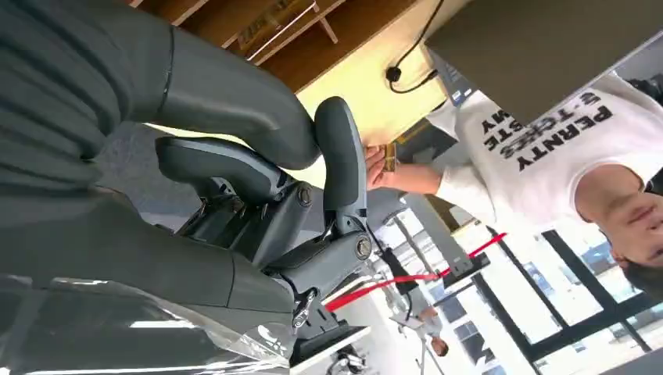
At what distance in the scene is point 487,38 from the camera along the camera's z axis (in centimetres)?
41.0

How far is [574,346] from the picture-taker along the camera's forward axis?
3.02m

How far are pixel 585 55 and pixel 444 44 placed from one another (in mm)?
190

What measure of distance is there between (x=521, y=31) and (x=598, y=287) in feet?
11.83

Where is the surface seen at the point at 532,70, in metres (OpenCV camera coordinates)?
(0.206, -0.123, 0.344)

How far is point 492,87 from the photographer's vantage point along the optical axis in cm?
37.3

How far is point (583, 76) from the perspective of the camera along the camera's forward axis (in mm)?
302

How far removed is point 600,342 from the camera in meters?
2.96

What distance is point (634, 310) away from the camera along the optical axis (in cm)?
285.5

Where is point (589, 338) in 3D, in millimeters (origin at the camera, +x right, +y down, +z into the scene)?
(2299, 1327, 2983)

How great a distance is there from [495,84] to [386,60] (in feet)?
0.55

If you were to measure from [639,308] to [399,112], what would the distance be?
3.53m

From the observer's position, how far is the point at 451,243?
9.050 ft

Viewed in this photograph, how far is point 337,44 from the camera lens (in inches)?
9.65

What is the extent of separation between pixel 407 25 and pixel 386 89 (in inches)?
4.51

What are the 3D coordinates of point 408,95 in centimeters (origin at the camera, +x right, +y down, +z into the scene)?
(13.3, -16.4, 58.8)

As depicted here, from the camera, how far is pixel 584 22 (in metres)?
0.33

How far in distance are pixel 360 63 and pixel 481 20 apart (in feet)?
0.54
